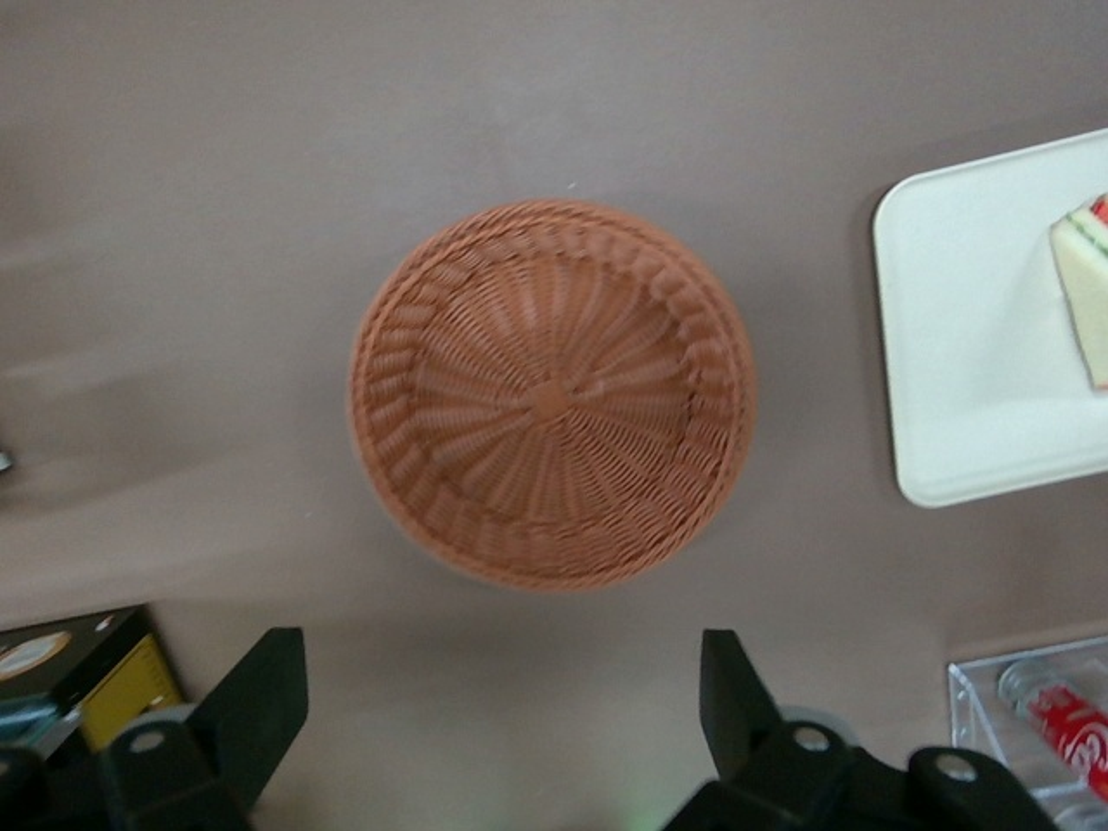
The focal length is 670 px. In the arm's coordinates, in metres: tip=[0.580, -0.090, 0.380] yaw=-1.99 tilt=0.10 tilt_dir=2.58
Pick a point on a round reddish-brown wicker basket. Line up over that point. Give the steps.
Round reddish-brown wicker basket: at (551, 376)
Spot straight below the gripper: (546, 367)
Offset right in the image ≈ 0.004 m
Offset up in the image ≈ -0.007 m
Image right, in the arm's axes = (cos(yaw), sin(yaw)) = (cos(-1.99), sin(-1.99)) = (-0.407, -0.913)
Image up, in the arm's axes = (-sin(yaw), cos(yaw)) = (0.913, -0.407)
Move = offset right * image right + offset up * image up = 0.004 * (-0.407, -0.913) + (-0.007) * (0.913, -0.407) = (-0.008, -0.001) m
New position = tip + move = (0.580, -0.090) + (-0.008, -0.001) = (0.572, -0.091) m
Length of the move = sqrt((-0.008)^2 + (-0.001)^2) = 0.008 m
Lined up already (within 0.02 m)? 0.008 < 0.02, so yes
